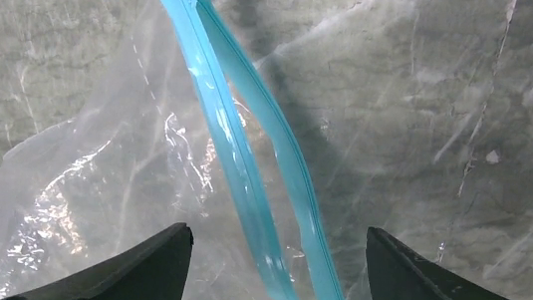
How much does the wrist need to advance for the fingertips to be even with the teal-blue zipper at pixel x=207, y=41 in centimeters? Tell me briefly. 3.6cm more.
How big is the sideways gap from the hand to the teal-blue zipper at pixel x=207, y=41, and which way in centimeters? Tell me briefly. 2.3cm left, roughly.
